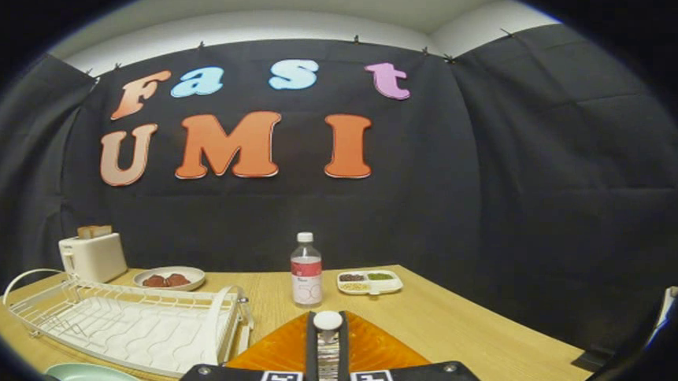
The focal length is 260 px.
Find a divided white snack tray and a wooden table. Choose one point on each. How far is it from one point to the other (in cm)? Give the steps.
Divided white snack tray: pixel (369, 281), depth: about 62.0 cm
Wooden table: pixel (477, 342), depth: about 30.1 cm
Gap in the image plane: about 12.5 cm
Depth gap = 62.0 - 30.1 = 31.9 cm
Total distance = sqrt(gap in the image plane^2 + depth gap^2) = sqrt(12.5^2 + 31.9^2) = 34.3 cm
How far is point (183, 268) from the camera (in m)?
0.73
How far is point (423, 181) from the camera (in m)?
0.86
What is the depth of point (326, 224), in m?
0.83
